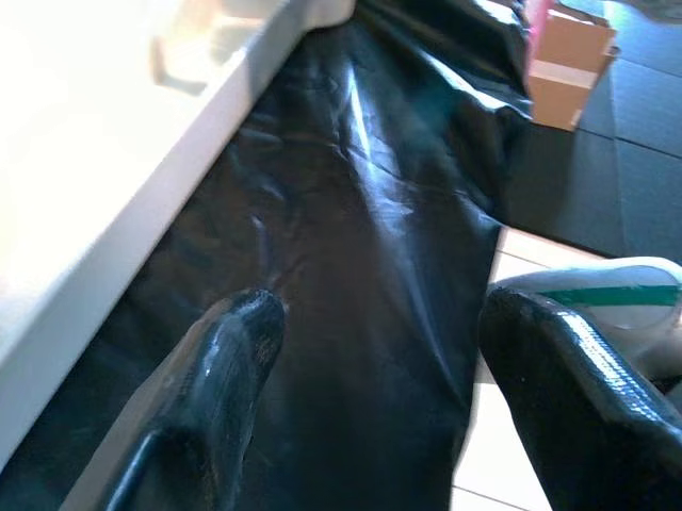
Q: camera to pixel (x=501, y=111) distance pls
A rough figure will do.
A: 9 in
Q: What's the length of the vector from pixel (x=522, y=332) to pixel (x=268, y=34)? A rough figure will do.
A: 7 in
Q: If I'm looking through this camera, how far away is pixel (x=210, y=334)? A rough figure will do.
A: 3 in
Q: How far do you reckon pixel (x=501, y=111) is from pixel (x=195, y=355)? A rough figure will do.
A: 8 in
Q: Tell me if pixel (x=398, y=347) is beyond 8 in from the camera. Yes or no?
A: No
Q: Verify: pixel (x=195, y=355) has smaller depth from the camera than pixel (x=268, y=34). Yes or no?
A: Yes
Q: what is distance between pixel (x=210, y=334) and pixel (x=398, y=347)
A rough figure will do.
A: 3 in
